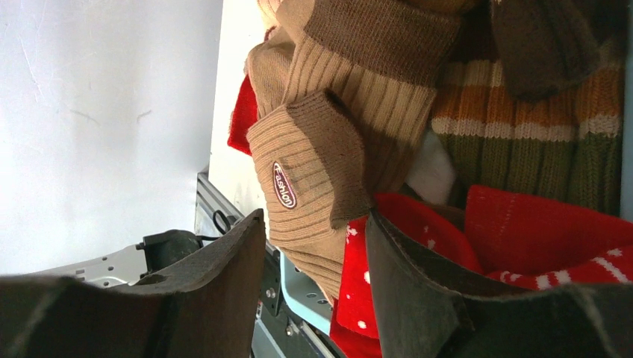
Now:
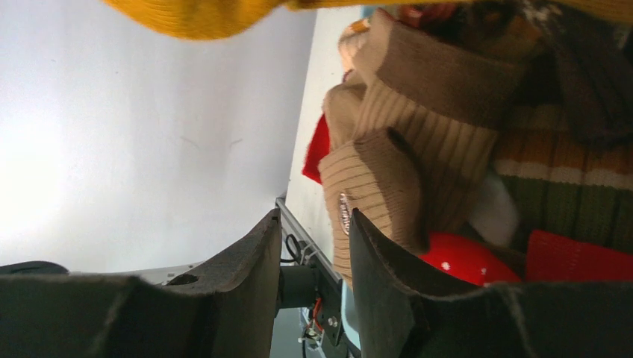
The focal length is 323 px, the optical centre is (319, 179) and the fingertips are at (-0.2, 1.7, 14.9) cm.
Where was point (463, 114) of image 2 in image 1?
[401, 72]
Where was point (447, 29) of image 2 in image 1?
out of view
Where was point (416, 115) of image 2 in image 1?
[351, 75]
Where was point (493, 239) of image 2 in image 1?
[431, 198]
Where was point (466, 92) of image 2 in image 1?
[403, 49]
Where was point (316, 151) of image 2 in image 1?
[241, 119]
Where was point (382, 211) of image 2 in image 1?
[322, 177]
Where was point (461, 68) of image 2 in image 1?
[397, 22]
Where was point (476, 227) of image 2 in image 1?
[414, 186]
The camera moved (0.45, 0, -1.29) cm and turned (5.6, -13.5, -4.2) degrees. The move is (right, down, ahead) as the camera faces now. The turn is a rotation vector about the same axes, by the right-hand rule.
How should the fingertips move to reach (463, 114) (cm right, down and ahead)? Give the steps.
Same point in image 1: (401, 72)
Lens distortion: small
With the camera's turn undone = (401, 72) rotated by (-5.6, 13.5, 4.2) degrees = (493, 107)
Parallax in x = 493 − 463 = 30 px
Pixels from centre = 493 − 319 = 174 px
Depth = (focal length × move right − pixels from centre × move ahead) ÷ parallax = (323 × 0.45 − 174 × (-1.29)) ÷ 30 = (145.35 − (-224.46)) ÷ 30 = 369.81 ÷ 30 = 12.3 cm
Right of the camera = (x − centre x) × depth ÷ focal length = (463 − 319) × 12.3 ÷ 323 = 5.5 cm
Down from the camera = (y − centre y) × depth ÷ focal length = (114 − 179) × 12.3 ÷ 323 = -2.5 cm
From the fingertips = (right, down, depth) − fingertips = (5.5, -2.5, 12.3) − (-0.2, 1.7, 14.9) = (5.7, -4.2, -2.6) cm
Would closing now pinch that exact spot? no
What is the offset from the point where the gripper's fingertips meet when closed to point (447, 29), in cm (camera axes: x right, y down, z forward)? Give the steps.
Same point in image 1: out of view, so can't triangulate
Depth ≈ 14.1 cm
Right of the camera = (x − centre x) × depth ÷ focal length = (447 − 319) × 14.1 ÷ 323 = 5.6 cm
Down from the camera = (y − centre y) × depth ÷ focal length = (29 − 179) × 14.1 ÷ 323 = -6.5 cm
From the fingertips = (right, down, depth) − fingertips = (5.6, -6.5, 14.1) − (-0.2, 1.7, 14.9) = (5.8, -8.2, -0.8) cm
Would closing now pinch that exact spot? no
